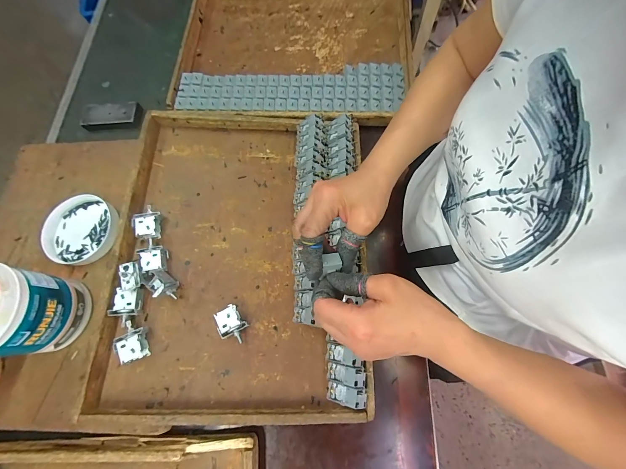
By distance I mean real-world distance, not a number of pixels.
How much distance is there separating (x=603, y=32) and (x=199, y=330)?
1.638 feet

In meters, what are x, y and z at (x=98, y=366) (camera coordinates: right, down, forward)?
(-0.295, 0.181, 0.377)

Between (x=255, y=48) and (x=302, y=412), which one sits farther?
(x=255, y=48)

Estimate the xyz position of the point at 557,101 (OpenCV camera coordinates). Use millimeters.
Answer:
(160, -87, 180)

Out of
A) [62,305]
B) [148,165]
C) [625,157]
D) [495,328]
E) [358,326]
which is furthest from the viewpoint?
[148,165]

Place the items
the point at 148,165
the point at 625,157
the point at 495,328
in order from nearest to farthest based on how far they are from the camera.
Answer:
the point at 625,157 < the point at 495,328 < the point at 148,165

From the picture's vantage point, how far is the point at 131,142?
1.719ft

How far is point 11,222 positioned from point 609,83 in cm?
77.9

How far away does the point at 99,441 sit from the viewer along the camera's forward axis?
1.300 feet

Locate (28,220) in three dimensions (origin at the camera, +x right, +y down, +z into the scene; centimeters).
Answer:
(-50.8, -2.6, 49.0)

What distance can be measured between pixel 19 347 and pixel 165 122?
0.402 meters

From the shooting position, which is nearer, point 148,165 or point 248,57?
point 148,165

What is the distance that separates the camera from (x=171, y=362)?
40.0 cm

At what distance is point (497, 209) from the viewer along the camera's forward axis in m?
0.224

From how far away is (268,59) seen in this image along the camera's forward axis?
0.627 m

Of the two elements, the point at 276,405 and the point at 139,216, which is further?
the point at 139,216

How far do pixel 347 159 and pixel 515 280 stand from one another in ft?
1.053

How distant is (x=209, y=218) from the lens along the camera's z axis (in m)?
0.475

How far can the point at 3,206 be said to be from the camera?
1.625 ft

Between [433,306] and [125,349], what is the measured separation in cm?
40.2

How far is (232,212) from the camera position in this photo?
48.1 centimetres

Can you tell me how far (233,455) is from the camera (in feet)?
1.284

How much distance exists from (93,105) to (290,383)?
694 millimetres
